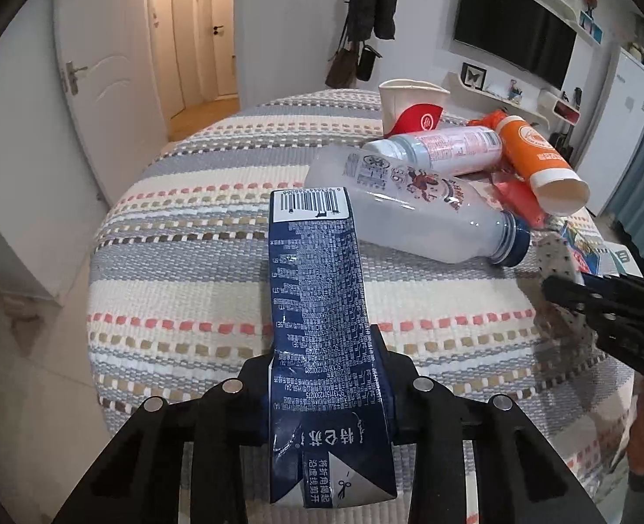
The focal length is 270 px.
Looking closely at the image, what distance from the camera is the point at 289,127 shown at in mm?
303

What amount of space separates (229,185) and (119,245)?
11.8 centimetres

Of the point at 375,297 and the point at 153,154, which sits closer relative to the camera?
the point at 375,297

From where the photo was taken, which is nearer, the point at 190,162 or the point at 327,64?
the point at 190,162

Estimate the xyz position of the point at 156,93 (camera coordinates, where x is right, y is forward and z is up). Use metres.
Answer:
(-1.377, 1.579, 1.392)

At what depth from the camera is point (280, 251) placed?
0.110 metres

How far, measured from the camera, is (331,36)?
1.198m

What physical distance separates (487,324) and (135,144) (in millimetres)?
2100

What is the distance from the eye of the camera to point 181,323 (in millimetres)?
151

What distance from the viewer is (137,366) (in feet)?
0.426

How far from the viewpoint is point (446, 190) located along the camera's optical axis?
157 millimetres

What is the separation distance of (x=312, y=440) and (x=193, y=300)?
0.126 m

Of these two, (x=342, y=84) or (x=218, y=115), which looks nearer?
(x=342, y=84)

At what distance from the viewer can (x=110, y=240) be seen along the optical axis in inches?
7.53

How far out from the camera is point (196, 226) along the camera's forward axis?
0.201 m

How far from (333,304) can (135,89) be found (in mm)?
2157

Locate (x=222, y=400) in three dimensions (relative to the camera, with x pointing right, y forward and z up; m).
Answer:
(-0.030, 0.070, -0.042)
